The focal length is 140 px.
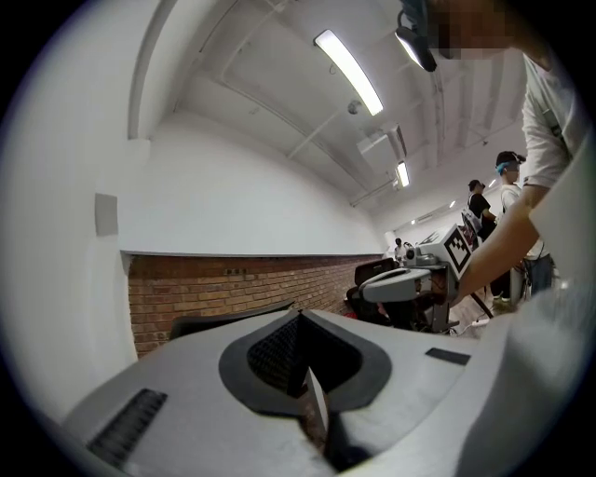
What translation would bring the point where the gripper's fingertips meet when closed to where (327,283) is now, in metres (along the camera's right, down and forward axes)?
(0.406, 0.629, 1.926)

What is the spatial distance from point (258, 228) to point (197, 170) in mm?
822

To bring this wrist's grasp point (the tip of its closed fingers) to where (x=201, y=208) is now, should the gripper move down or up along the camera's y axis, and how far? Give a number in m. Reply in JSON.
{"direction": "up", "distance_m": 0.307}

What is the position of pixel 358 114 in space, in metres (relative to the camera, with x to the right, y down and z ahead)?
(1.052, -2.217, 1.902)

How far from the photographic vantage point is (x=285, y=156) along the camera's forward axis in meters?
2.343

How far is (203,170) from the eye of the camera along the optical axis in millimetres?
1121

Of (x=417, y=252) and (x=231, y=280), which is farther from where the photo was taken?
(x=231, y=280)

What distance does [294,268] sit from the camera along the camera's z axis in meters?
1.686

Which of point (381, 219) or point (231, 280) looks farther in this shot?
point (381, 219)

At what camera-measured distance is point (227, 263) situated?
1137 millimetres

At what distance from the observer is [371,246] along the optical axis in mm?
3937

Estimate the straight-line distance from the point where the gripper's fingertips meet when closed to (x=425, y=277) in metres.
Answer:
0.151

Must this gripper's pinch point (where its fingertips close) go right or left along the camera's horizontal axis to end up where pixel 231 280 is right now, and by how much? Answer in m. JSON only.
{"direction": "left", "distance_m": 0.589}

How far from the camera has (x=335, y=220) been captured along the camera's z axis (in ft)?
9.128

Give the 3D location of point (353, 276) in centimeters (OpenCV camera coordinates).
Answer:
(110.2, 77.9, 273.4)

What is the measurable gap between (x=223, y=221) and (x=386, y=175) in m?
4.244

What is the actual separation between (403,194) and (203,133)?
5891mm

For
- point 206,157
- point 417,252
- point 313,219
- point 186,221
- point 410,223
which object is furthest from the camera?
point 410,223

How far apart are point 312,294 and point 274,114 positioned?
2529 mm

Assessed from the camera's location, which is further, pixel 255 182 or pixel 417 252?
pixel 255 182

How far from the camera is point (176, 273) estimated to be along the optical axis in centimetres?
81.8

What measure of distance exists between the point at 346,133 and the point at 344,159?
0.680 metres

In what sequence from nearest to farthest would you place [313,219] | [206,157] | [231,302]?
1. [231,302]
2. [206,157]
3. [313,219]

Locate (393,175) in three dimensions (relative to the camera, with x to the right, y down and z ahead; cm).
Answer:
(234.6, -157.9, 297.0)

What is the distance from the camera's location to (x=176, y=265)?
0.837 metres

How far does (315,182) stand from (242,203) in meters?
1.871

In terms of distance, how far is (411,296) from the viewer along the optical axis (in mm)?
136
